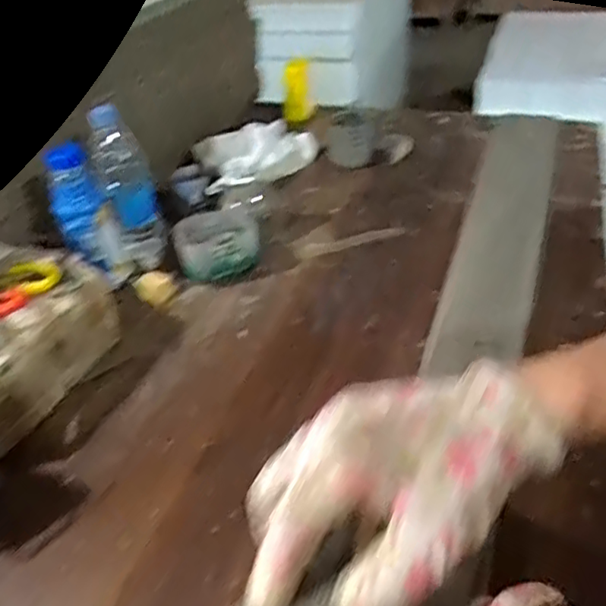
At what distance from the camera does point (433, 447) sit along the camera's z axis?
243 millimetres

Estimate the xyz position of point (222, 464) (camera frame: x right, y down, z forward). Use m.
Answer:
(-0.077, 0.156, 0.587)

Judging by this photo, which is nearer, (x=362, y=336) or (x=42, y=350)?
(x=42, y=350)

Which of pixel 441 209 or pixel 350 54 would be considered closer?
pixel 441 209

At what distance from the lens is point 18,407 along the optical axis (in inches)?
23.92

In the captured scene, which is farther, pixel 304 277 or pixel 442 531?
pixel 304 277

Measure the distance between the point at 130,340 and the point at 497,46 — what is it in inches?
68.80

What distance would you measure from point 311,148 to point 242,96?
0.313 m

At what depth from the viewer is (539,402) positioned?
0.815 ft

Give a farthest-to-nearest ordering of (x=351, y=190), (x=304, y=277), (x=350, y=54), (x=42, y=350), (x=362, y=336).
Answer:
1. (x=350, y=54)
2. (x=351, y=190)
3. (x=304, y=277)
4. (x=362, y=336)
5. (x=42, y=350)

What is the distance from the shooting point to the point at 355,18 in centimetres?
178.0

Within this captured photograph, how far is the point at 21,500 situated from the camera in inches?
21.70

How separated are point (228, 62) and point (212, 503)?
97.1 centimetres

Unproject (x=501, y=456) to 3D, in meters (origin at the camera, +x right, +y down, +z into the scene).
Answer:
(0.080, 0.061, 0.243)

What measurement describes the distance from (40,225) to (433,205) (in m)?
0.556

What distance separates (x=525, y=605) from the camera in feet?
0.794

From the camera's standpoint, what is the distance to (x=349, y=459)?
24.2 centimetres

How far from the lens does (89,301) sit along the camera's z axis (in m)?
0.670

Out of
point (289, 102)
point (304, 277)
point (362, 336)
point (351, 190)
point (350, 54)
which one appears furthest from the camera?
point (350, 54)

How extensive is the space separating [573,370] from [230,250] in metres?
0.580

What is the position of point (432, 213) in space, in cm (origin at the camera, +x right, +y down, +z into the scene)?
(19.1, -13.3, 89.5)

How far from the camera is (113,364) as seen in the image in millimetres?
700
